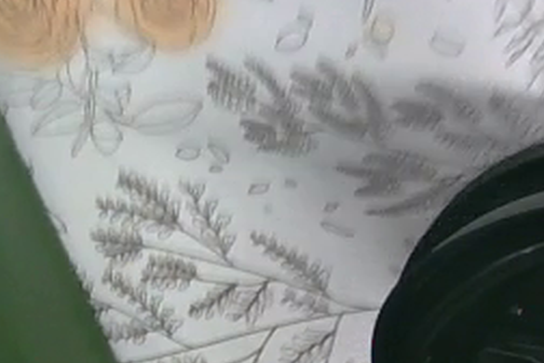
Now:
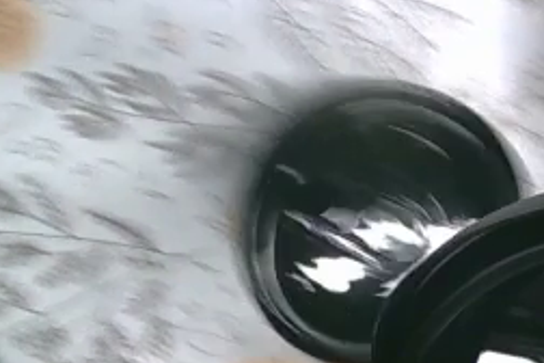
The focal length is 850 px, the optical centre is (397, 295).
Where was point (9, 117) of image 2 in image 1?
[178, 114]
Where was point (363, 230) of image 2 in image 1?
out of view
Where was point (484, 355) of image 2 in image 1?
moved
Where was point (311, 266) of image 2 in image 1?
out of view
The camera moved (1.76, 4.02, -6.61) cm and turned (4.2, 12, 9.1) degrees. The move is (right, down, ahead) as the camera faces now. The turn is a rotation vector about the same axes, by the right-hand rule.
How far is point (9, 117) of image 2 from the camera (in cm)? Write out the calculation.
In image 1: (178, 114)
Lens distortion: small
With the camera's turn undone = (178, 114) rotated by (-4.2, -12, -9.1) degrees = (-45, 220)
Shift in y = 220 - 117 = 103 px
Pixels from centre = 220 - 295 = -75 px
Depth = (focal length * move down - pixels from centre * move ahead) / shift = (850 * 4.02 - (-75) * (-6.61)) / 103 = (3417 - 495.75) / 103 = 2921.25 / 103 = 28.4 cm
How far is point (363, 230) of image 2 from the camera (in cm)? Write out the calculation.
In image 1: out of view, so can't triangulate
Estimated depth ≈ 25.2 cm
